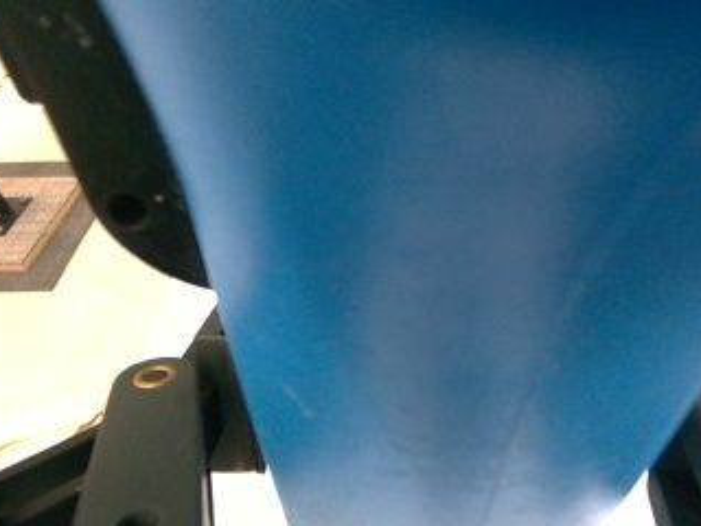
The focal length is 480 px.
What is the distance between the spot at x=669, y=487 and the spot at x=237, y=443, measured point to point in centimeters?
6.8 centimetres
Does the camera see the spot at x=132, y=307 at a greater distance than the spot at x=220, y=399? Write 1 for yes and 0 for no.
1
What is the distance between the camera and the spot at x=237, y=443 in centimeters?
8.3 centimetres
